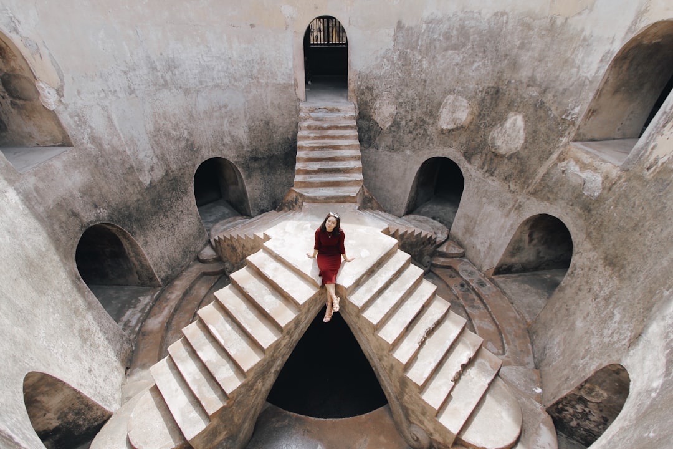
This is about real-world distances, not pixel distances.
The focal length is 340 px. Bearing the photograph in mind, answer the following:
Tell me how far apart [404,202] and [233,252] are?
4.87 m

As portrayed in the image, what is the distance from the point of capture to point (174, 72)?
7.50 meters

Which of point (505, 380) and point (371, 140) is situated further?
point (371, 140)

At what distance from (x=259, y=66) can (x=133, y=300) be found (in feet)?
20.1

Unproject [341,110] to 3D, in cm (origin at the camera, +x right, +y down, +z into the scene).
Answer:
(14, -293, 884)

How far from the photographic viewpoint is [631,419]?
339cm

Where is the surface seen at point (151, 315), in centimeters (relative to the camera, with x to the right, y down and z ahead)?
(-383, 187, 712)

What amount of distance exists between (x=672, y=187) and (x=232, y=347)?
6162 millimetres

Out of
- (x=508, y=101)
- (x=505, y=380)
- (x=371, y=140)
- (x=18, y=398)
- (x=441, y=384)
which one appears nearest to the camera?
(x=18, y=398)

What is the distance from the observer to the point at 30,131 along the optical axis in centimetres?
594

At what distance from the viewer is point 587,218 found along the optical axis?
5.75 meters

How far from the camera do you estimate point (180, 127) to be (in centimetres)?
790

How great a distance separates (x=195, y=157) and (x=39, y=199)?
356 centimetres

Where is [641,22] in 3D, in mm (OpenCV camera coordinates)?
(4421, -2921, 4996)

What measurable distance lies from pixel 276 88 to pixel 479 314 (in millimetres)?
7213

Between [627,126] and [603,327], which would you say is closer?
[603,327]

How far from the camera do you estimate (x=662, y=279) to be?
4.16 metres

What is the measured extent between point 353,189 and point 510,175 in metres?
3.36

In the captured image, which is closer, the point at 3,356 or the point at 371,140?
the point at 3,356

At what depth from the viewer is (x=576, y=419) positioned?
197 inches

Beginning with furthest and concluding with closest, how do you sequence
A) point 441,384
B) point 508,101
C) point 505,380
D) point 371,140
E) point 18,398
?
point 371,140, point 508,101, point 505,380, point 441,384, point 18,398

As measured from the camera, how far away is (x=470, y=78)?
7586 mm

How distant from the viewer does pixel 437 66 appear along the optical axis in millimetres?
7930
